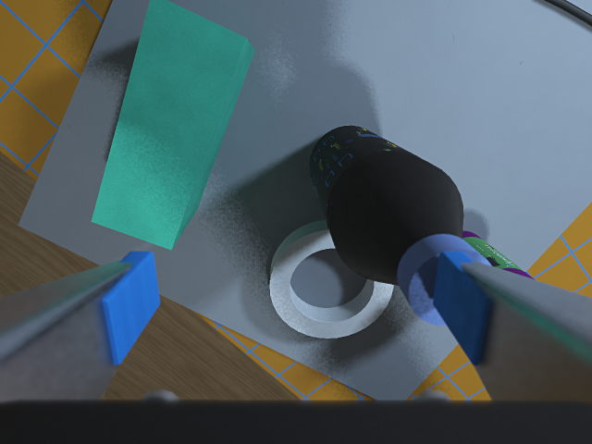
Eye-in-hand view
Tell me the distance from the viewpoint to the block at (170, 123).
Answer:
approx. 21.7 centimeters
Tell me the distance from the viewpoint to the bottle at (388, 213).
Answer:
approx. 15.3 centimeters
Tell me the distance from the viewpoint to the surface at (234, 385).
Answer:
approx. 129.0 centimeters
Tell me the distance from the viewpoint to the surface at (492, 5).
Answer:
approx. 27.7 centimeters
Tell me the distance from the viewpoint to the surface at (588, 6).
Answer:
approx. 28.0 centimeters
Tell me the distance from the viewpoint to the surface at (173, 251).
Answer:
approx. 33.6 centimeters
